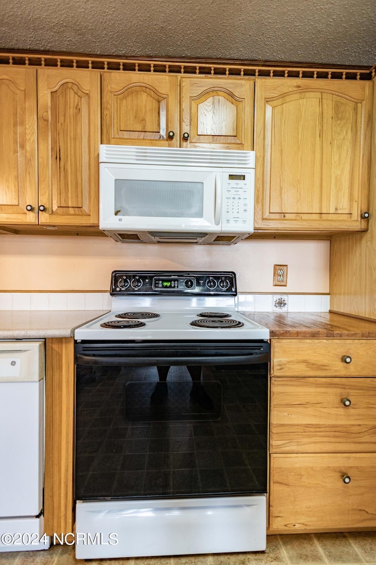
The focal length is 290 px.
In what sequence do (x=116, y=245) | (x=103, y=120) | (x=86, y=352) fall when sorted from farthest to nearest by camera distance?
(x=116, y=245), (x=103, y=120), (x=86, y=352)

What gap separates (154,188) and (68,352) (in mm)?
856

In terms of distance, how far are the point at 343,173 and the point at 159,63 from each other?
1.10m

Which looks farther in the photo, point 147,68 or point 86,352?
point 147,68

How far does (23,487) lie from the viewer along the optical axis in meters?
1.20

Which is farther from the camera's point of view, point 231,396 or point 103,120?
point 103,120

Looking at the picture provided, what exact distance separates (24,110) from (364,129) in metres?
1.74

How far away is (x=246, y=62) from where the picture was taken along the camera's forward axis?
1640 millimetres

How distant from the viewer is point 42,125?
4.76 feet

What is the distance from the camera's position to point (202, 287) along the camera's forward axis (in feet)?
5.84

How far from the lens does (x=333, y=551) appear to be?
4.16 feet

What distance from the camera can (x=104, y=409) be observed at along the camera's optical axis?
1.20 metres

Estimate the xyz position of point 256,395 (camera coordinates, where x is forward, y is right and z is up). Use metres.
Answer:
(1.25, 0.29, -0.48)

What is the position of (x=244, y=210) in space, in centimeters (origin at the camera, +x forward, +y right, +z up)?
(147, 28, 36)

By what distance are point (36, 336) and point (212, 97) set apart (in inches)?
55.5

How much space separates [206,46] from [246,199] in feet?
2.90

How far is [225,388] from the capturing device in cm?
124

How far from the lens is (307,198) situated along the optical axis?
1555 mm

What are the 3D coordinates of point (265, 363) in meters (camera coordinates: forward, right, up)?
(1.26, 0.33, -0.35)

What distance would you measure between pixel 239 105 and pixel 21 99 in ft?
3.55

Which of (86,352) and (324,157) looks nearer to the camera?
(86,352)

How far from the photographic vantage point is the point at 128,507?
122cm

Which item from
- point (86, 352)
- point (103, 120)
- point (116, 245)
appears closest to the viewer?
point (86, 352)
